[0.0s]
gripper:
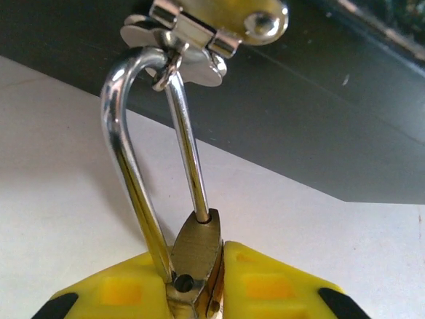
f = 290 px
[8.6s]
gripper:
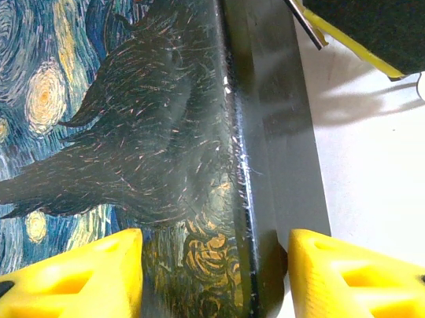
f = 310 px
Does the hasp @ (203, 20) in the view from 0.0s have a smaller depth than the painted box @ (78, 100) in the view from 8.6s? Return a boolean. true
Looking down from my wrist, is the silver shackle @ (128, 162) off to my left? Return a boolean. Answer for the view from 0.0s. true
